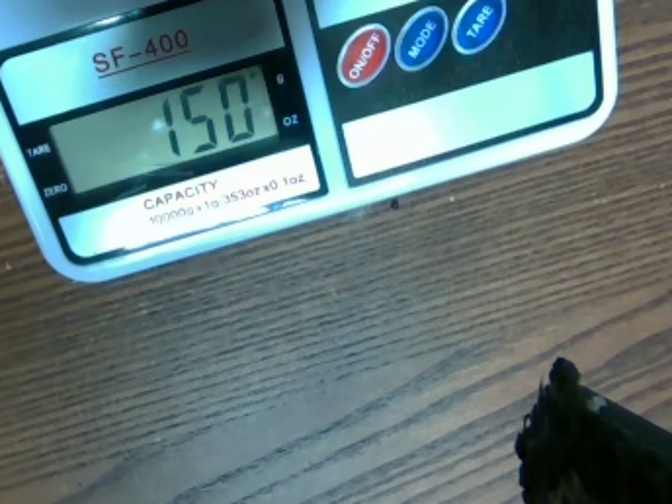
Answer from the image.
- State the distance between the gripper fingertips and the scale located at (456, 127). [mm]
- Roughly 98 mm
